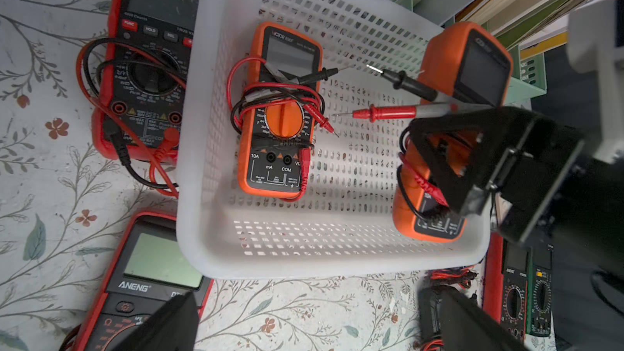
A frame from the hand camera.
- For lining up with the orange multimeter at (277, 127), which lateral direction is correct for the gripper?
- left
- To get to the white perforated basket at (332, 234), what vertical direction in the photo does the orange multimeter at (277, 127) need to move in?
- down
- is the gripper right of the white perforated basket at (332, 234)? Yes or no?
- no
